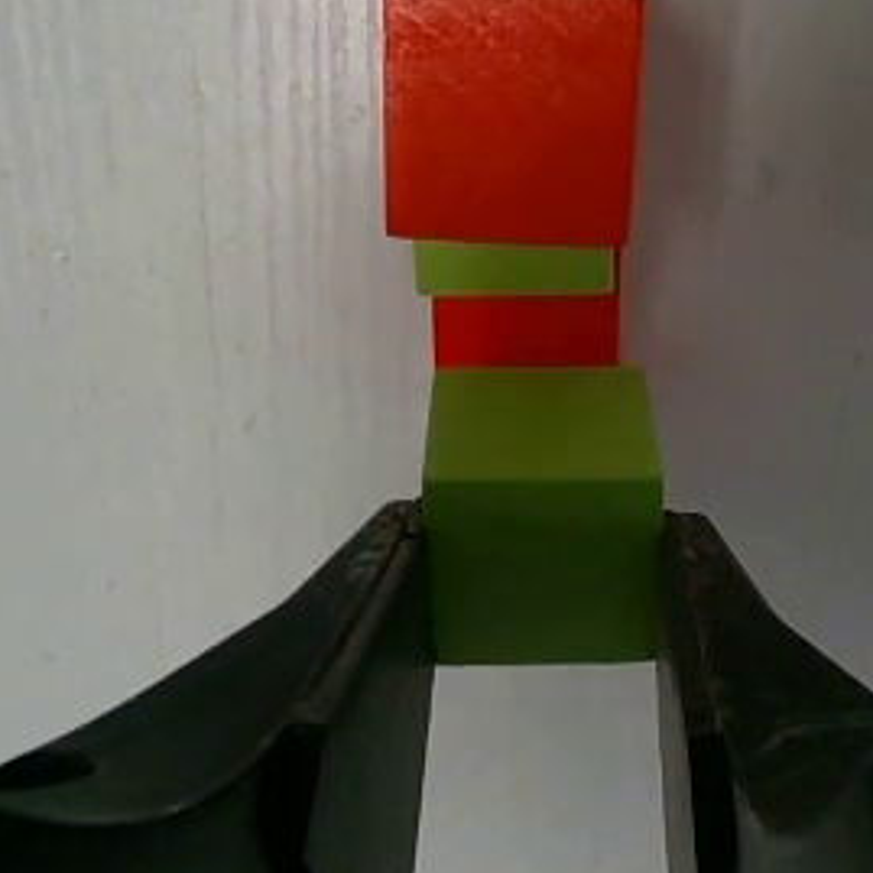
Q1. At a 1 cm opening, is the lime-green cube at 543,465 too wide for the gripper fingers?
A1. yep

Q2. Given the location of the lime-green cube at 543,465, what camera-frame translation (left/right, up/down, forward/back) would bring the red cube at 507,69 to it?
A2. right 0.3 cm, down 3.8 cm and forward 1.4 cm

